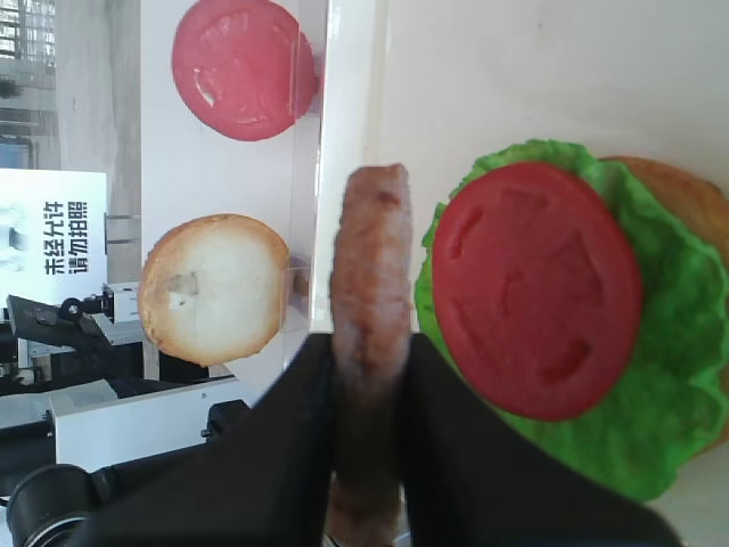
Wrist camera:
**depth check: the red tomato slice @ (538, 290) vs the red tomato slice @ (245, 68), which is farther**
The red tomato slice @ (245, 68).

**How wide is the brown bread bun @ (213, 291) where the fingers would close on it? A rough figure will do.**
Around 9 centimetres.

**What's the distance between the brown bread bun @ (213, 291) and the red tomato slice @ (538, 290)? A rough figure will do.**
Around 22 centimetres.

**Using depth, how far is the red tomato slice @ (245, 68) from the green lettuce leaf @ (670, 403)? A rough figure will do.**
Around 26 centimetres.

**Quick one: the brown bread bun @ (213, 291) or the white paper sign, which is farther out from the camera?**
The white paper sign.

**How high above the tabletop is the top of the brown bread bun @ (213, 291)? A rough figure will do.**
Around 10 centimetres.

